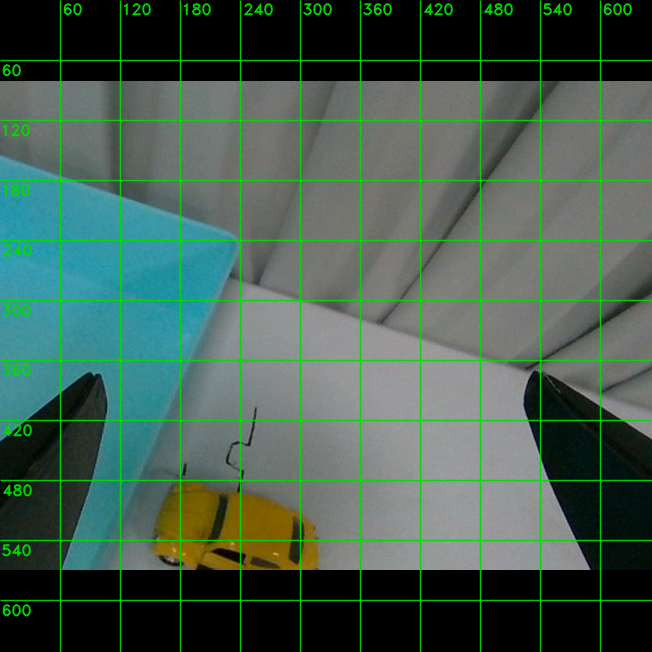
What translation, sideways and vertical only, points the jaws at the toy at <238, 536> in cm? The alignment correction needed for the toy at <238, 536> in the end effector's frame is 2.2 centimeters left and 22.3 centimeters down.
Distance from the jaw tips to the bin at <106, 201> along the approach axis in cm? Depth-wise, along the approach, the bin at <106, 201> lies in front of the fingers by 29.6 centimeters.
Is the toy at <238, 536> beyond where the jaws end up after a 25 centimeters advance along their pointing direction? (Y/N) N.
